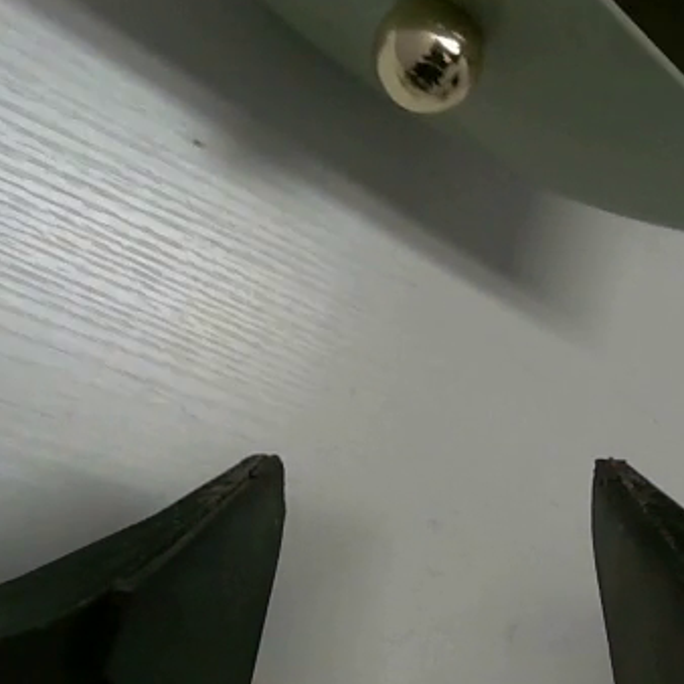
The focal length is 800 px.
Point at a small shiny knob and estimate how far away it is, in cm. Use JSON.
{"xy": [430, 43], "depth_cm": 15.9}
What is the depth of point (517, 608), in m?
0.26
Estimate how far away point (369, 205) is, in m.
0.22
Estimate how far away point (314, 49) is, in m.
0.21
